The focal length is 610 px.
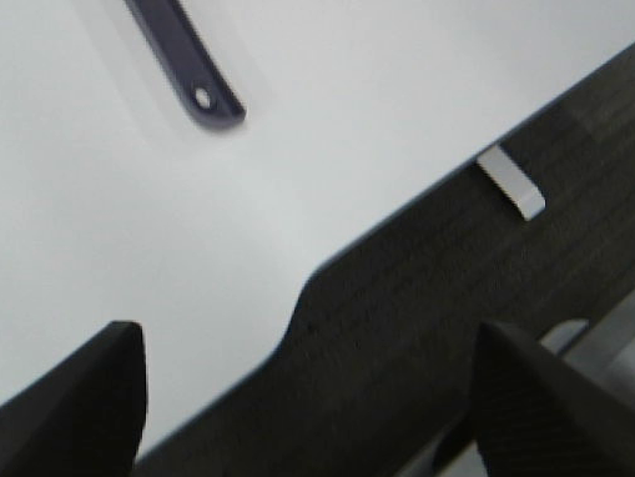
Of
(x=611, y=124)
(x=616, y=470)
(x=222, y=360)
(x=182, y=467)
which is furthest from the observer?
(x=611, y=124)

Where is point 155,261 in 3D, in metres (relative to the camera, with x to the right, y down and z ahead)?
(-0.093, 0.013, 0.353)

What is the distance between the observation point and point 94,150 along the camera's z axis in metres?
0.374

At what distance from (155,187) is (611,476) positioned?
0.329 metres

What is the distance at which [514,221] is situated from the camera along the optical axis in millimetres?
1192

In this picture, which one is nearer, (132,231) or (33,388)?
(33,388)

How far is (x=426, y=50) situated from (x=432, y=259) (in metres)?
0.751

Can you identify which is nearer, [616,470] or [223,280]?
[616,470]

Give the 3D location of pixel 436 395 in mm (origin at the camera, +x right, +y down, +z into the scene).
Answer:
(198, 260, 1052)

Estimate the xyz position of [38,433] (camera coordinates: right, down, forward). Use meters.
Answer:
(-0.035, 0.024, 0.079)

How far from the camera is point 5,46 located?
392mm

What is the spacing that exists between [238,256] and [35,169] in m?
0.134

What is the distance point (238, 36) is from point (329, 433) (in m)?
0.749

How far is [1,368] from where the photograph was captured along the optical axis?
32.6 cm

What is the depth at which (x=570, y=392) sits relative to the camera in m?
0.092

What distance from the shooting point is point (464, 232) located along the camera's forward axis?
117.0 centimetres

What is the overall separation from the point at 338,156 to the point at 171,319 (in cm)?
14.2

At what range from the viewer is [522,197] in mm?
1191

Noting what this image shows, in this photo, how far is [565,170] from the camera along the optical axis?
1.248 m

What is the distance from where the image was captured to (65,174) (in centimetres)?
36.7

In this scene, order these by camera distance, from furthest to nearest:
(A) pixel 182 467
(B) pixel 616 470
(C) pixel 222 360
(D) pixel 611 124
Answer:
(D) pixel 611 124
(A) pixel 182 467
(C) pixel 222 360
(B) pixel 616 470

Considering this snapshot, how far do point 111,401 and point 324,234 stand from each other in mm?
270

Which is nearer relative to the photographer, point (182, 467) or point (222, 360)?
point (222, 360)
